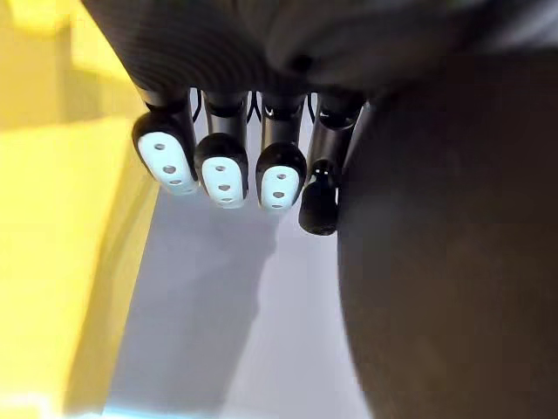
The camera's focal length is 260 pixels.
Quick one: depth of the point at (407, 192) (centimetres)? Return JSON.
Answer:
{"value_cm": 6.7}
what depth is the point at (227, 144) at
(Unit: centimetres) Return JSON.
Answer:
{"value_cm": 9.7}
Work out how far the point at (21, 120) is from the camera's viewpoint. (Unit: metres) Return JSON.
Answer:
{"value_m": 0.139}
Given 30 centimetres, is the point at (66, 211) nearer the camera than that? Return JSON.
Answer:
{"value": true}
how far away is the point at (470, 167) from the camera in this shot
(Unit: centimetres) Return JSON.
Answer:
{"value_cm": 5.3}
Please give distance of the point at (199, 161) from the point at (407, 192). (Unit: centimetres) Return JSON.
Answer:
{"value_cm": 7.1}
